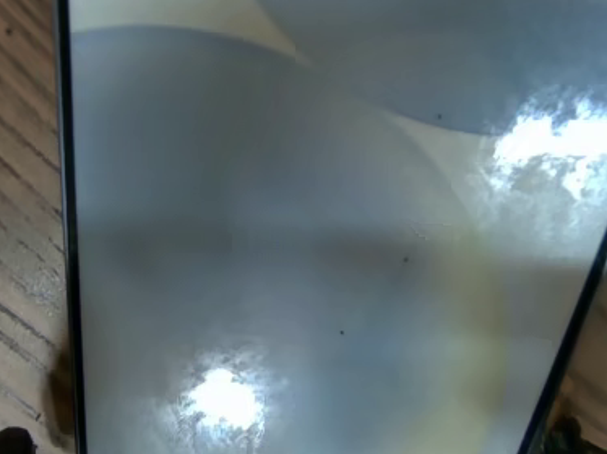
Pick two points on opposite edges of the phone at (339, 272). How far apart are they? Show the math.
True span ≈ 8.3 cm
Endpoints: (68, 272), (602, 272)
Apparent span = 602 − 68 = 534 px
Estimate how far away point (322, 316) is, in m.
0.082
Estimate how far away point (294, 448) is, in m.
0.091
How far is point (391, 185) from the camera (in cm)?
7.3
